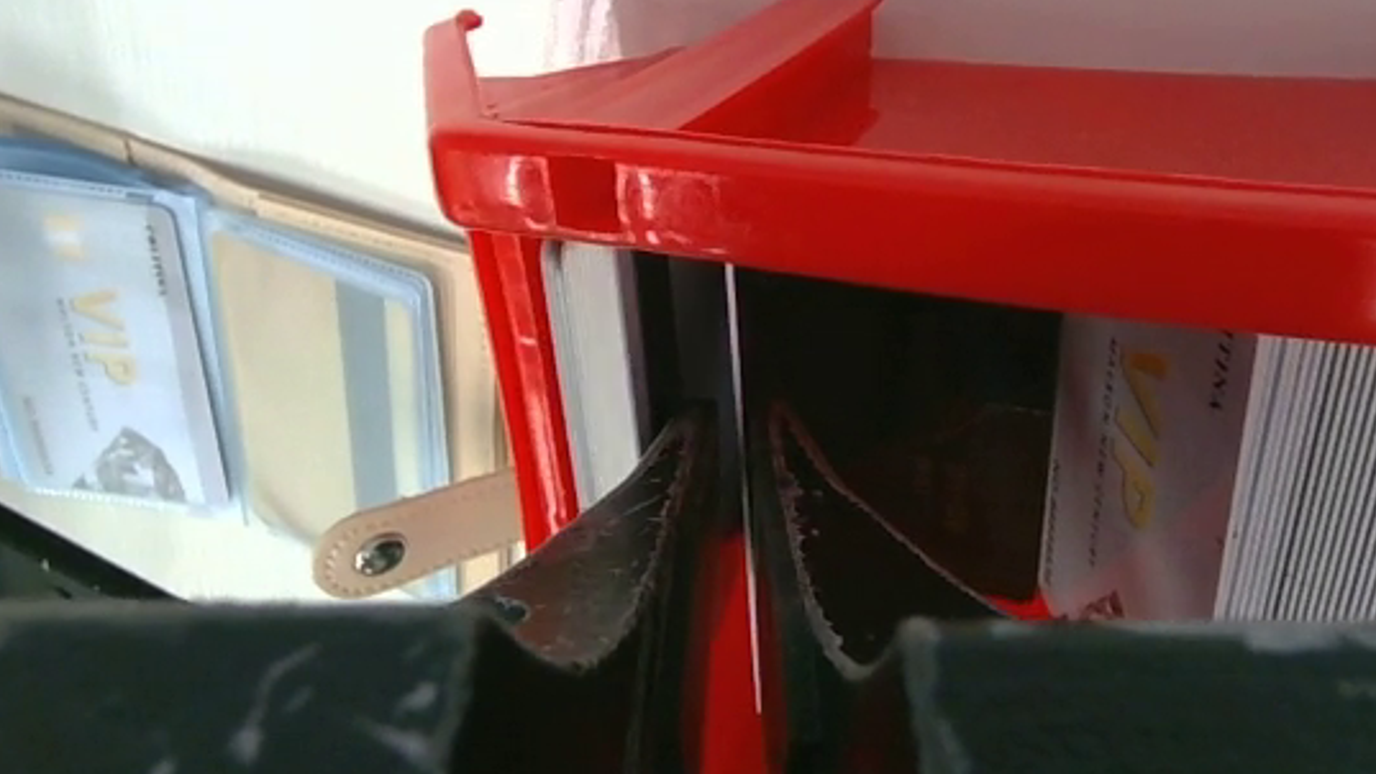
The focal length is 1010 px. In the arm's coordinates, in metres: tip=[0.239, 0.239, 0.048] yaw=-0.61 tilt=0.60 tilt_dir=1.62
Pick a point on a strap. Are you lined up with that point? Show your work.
Strap: pixel (377, 552)
Spot straight below the gripper: (809, 327)
Error right in the picture ≈ -0.073 m
Error up in the picture ≈ -0.047 m
Picture right, in the arm's axes = (cos(yaw), sin(yaw)) = (cos(-0.61), sin(-0.61)) = (0.820, -0.573)
Picture up, in the arm's axes = (-sin(yaw), cos(yaw)) = (0.573, 0.820)
Move = error right × picture right + error up × picture up = -0.073 × (0.820, -0.573) + (-0.047) × (0.573, 0.820) = (-0.087, 0.003) m
New position = tip + move = (0.239, 0.239) + (-0.087, 0.003) = (0.152, 0.242) m
Distance to move = √((-0.087)² + 0.003²) = 0.087 m
Lined up (within 0.02 m)? 0.087 ≥ 0.02, so no
